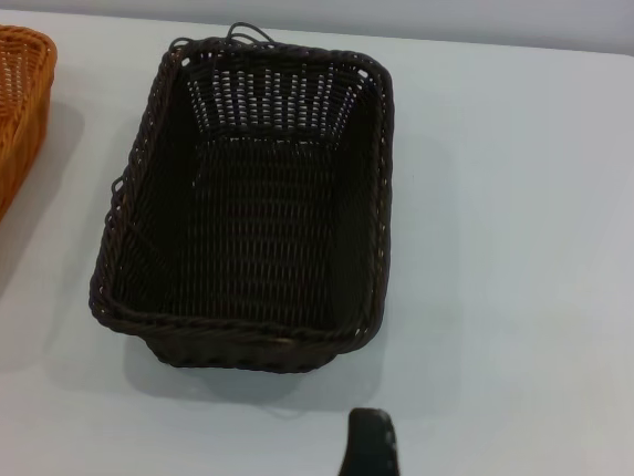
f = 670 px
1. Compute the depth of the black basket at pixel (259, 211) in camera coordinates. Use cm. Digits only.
60.3
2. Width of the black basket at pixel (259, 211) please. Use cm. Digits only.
20.5
